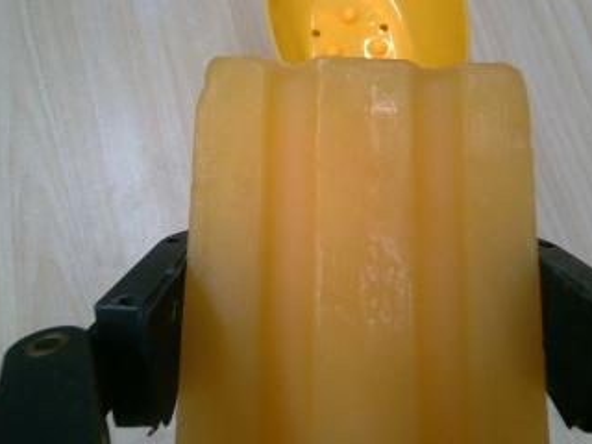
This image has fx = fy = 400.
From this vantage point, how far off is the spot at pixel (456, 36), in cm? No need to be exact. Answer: 17 centimetres.
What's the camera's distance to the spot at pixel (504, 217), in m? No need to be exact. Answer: 0.07 metres.
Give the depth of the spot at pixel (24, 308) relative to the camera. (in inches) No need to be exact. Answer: 8 inches.
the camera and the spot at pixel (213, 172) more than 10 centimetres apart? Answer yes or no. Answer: No.
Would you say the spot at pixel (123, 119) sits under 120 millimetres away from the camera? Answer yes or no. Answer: No.
